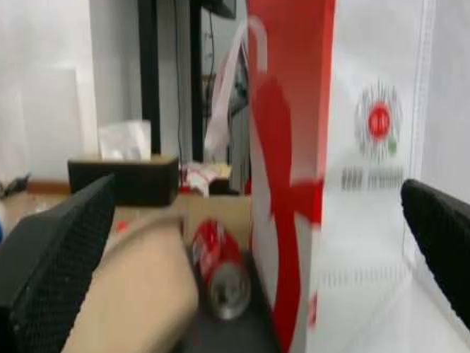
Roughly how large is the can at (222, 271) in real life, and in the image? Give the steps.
True size ≈ 13.1 cm
Edges: (204, 221), (238, 316)
Apparent size = √((238 − 204)² + (316 − 221)²) = 101 px
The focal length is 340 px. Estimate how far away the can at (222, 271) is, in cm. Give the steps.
Distance from the camera = focal length × true size / apparent size = 340 × 13.1 / 101 = 44.1 cm
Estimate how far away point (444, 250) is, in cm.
9.8
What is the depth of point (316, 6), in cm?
24.6
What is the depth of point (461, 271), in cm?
9.2
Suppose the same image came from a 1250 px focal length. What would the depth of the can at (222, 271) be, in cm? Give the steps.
Distance from the camera = focal length × true size / apparent size = 1250 × 13.1 / 101 = 162.1 cm
